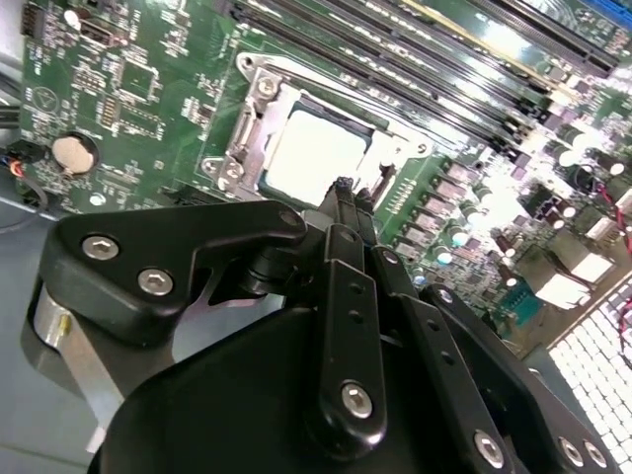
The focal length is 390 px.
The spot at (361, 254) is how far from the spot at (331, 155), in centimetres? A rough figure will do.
9 cm or so.

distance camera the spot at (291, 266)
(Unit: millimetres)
The depth is 110 mm.

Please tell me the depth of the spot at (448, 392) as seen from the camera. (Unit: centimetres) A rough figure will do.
Estimated at 7 cm.

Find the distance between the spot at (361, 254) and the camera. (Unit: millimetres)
About 115 mm.

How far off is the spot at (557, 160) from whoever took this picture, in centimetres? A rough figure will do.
Roughly 19 cm from the viewpoint.

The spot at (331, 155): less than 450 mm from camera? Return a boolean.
true

